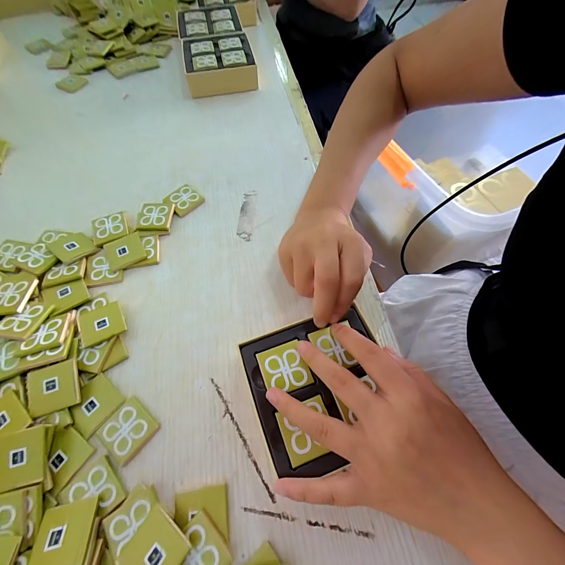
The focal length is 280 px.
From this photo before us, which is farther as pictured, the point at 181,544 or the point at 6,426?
the point at 6,426

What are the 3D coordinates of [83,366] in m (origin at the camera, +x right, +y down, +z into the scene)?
(-0.170, 0.072, 0.239)

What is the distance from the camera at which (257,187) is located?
0.346m

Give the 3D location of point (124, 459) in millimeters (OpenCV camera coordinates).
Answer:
(-120, 134, 213)

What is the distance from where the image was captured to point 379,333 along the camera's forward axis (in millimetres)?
258

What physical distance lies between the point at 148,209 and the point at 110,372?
0.178 meters

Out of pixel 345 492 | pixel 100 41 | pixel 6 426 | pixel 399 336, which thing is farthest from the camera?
pixel 100 41

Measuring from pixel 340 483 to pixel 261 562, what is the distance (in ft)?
0.261

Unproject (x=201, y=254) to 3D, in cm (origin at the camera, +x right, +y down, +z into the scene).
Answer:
(-8.7, -3.0, 30.2)

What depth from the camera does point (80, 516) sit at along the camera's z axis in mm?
191

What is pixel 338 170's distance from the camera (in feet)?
0.978

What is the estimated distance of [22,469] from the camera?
0.648 ft

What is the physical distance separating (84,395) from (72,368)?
0.024 metres

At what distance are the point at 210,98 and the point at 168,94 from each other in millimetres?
64

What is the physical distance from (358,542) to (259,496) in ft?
0.239

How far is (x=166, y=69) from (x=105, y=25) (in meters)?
0.142

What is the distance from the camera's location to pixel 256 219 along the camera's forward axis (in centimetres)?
32.2

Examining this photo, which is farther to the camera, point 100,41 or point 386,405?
point 100,41

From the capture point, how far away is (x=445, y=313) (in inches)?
14.96

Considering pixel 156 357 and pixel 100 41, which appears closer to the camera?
pixel 156 357

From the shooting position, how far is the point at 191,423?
0.747 ft

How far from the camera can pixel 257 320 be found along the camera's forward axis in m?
0.268

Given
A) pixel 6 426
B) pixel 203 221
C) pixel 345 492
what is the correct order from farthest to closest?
pixel 203 221
pixel 6 426
pixel 345 492
